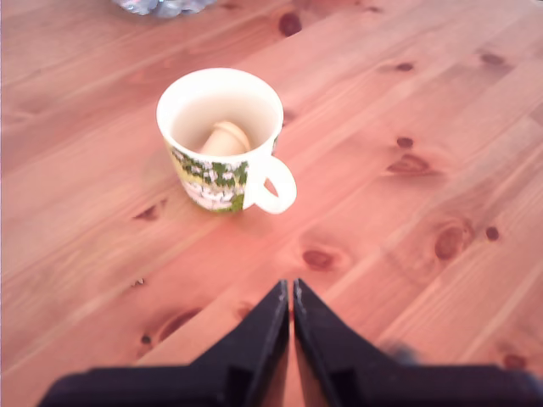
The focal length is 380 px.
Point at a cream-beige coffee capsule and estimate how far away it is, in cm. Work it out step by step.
Pixel: (223, 139)
Opposite edges: (207, 139), (248, 139)
Span in the image = 248 − 207 = 41 px
Actual span ≈ 3.2 cm
Depth = focal length × actual span / span in the image = 380 × 3.2 / 41 = 29.7 cm
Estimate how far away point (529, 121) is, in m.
0.388
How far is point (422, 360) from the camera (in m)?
0.263
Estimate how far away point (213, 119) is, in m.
0.303
